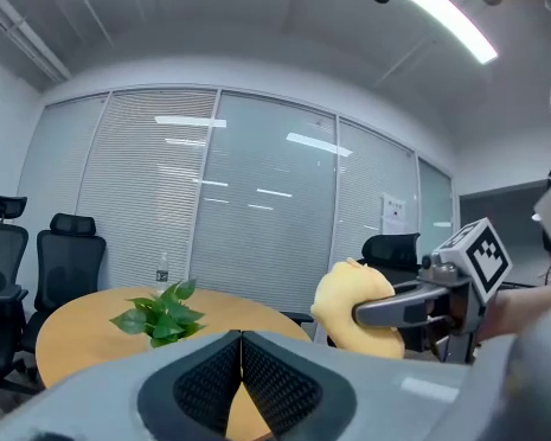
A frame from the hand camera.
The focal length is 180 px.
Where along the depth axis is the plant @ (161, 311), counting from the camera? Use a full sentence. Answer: The z-distance from the camera to the plant @ (161, 311) is 0.32 metres.
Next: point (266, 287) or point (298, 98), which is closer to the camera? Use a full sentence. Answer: Looking at point (266, 287) and point (298, 98), what sits nearer the lens is point (266, 287).
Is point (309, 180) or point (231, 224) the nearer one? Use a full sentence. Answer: Of point (309, 180) and point (231, 224), the one in front from the camera's view is point (231, 224).
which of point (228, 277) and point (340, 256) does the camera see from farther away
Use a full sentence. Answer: Seen from the camera, of point (228, 277) and point (340, 256) the further one is point (340, 256).
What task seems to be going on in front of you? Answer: A hand-held gripper with a patterned marker cube is holding a soft yellow object, perhaps to move it somewhere.
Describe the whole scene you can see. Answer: You are in a room with a round wooden table, black office chairs and large glass panels with blinds behind them. A green leafy plant is at the table, and a clear bottle is visible near its far edge. On the right, a grey gripper with a black-and-white marker cube is holding a soft yellow object, while your own dark gripper fingers are at the bottom of the view.
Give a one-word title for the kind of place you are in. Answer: Office
